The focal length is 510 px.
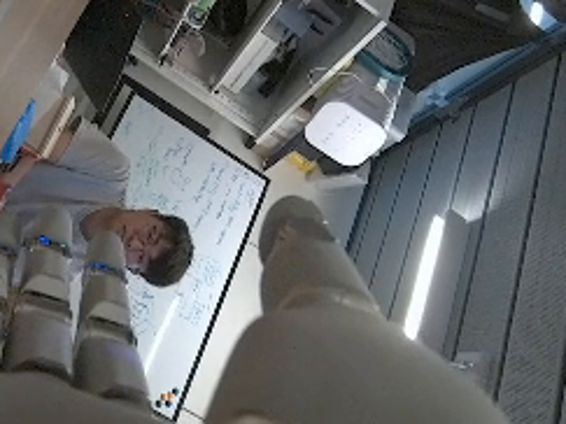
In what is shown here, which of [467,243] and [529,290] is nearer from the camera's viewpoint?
[529,290]

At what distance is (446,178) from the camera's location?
2506 mm

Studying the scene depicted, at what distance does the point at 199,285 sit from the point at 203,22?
1020 mm

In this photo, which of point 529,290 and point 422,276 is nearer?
point 529,290

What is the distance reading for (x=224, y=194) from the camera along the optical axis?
2.20m

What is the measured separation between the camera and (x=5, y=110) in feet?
1.68

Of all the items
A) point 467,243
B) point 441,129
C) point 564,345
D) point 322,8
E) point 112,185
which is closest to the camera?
point 112,185

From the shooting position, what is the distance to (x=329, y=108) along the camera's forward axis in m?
2.10

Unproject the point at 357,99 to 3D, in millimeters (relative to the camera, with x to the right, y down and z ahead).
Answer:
(246, -385, 2117)

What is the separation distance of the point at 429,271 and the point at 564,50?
906 millimetres

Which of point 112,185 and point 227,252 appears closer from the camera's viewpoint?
point 112,185

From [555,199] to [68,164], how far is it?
1.59m

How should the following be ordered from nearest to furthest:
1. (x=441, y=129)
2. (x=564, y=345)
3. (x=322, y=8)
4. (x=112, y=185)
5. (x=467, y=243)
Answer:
1. (x=112, y=185)
2. (x=564, y=345)
3. (x=322, y=8)
4. (x=467, y=243)
5. (x=441, y=129)

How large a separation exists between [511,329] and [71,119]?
4.925ft

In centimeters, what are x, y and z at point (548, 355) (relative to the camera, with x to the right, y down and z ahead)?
(73.6, 39.7, 174.3)

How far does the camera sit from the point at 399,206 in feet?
8.76

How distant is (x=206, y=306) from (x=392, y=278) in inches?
32.91

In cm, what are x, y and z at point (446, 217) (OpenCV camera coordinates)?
(58.0, 3.1, 221.1)

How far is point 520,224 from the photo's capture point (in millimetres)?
2063

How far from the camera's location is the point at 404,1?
2.14 metres

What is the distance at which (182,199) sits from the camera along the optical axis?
212.4cm

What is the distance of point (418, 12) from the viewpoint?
85.32 inches

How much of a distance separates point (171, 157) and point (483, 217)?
120.9 cm
